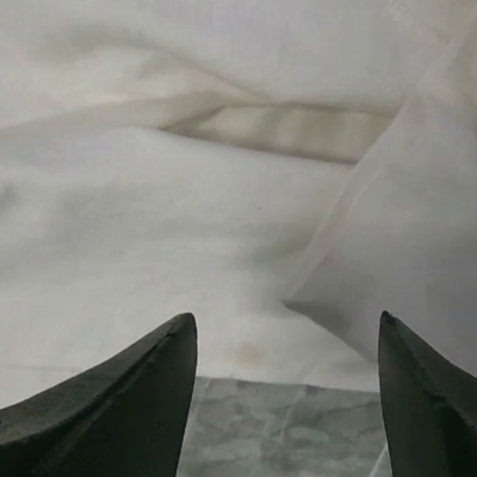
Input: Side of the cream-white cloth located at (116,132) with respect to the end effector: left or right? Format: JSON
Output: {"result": "left"}
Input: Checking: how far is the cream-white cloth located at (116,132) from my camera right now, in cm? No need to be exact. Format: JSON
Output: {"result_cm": 18}
